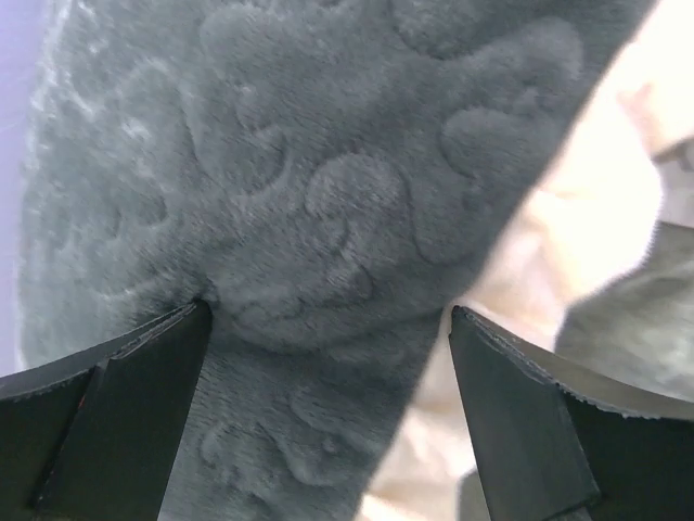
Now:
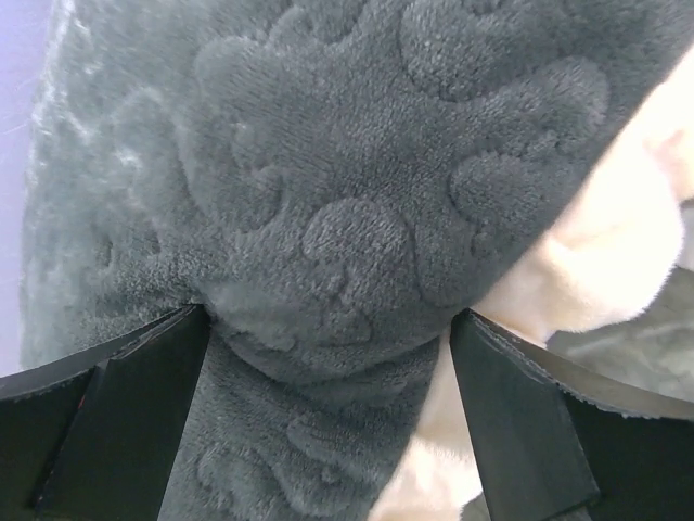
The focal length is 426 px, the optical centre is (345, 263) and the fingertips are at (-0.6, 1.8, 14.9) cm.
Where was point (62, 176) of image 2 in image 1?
[69, 154]
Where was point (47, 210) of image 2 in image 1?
[53, 190]
